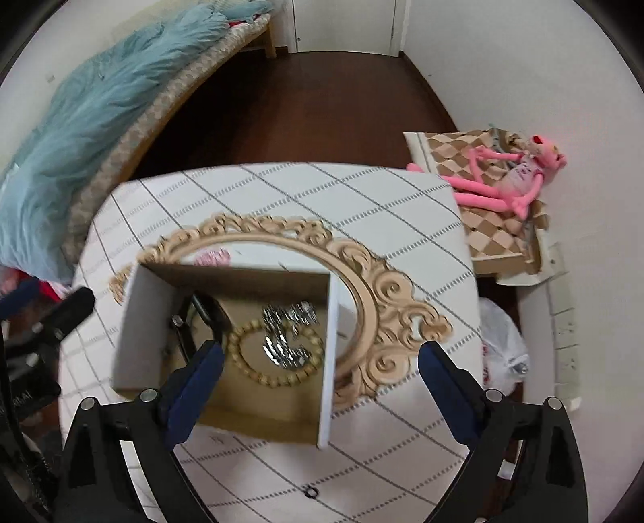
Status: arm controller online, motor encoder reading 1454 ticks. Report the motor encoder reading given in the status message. 1454 ticks
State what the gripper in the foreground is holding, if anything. Nothing
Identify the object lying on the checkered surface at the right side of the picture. It is a pink stuffed toy with long, thin limbs.
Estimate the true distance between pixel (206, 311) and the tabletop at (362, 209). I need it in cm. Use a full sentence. The vector from pixel (206, 311) to the tabletop at (362, 209) has a length of 19.6 centimeters.
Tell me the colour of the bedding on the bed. The bedding is light blue.
